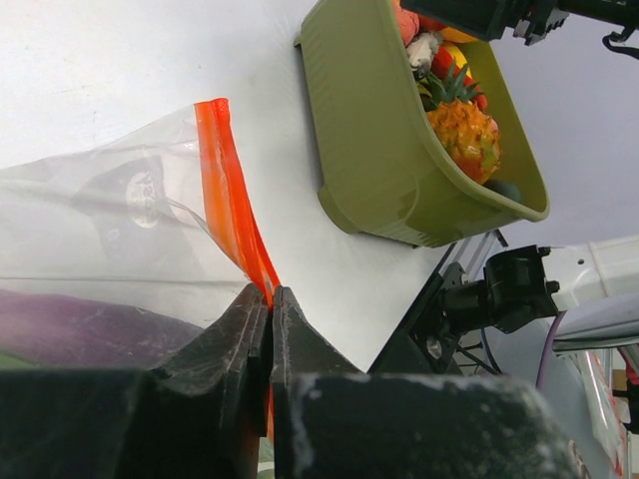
Taking depth into account, point (33,146) and point (565,253) are 53.7 cm apart.
The depth of point (33,146) is 31.3 cm.
From the viewpoint of this photo, point (436,293) is 61.8 cm away.
Point (565,253) lies at roughly 50.5 cm from the camera.
The Euclidean distance from point (14,209) to point (454,186) measures 36.9 cm.
The z-distance from the camera to point (454,186) is 42.3 cm.
